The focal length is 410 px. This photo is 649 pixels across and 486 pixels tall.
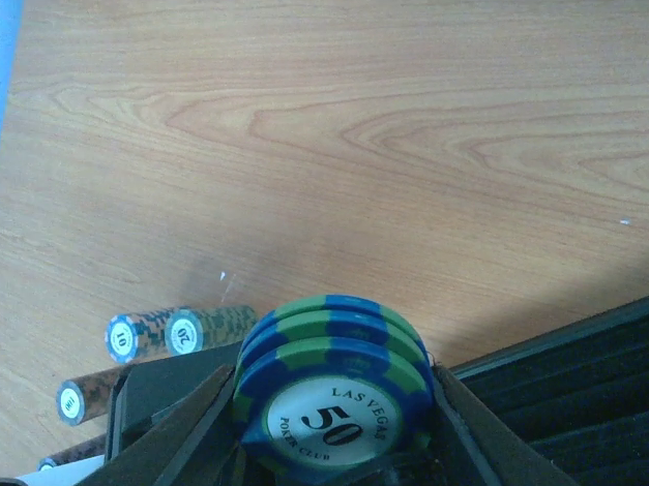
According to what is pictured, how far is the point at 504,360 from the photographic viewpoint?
0.24m

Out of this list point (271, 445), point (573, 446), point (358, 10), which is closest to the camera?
point (271, 445)

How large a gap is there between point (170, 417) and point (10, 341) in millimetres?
598

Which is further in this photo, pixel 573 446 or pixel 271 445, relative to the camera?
pixel 573 446

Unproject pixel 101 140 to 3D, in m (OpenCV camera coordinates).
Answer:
(-0.250, -0.116, 0.453)

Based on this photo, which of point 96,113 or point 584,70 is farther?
point 96,113

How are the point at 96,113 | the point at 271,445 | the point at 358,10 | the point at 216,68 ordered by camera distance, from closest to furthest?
the point at 271,445
the point at 358,10
the point at 216,68
the point at 96,113

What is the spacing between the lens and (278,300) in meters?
0.34

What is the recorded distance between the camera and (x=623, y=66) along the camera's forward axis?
0.24m

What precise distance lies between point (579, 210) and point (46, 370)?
0.57 m

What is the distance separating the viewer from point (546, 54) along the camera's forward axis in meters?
0.26

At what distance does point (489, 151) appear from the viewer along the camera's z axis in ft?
0.91

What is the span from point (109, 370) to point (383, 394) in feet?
1.31

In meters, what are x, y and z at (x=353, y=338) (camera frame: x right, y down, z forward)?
(0.005, 0.018, 0.074)

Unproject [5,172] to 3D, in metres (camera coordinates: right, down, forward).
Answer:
(-0.425, -0.095, 0.537)

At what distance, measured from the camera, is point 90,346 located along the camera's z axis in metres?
0.45

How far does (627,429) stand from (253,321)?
265 millimetres

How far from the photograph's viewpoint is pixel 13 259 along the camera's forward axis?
1.710 ft

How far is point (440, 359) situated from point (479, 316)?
0.135 ft

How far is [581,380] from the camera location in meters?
0.24

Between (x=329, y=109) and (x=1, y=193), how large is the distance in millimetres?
486

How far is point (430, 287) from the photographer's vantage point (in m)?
0.29
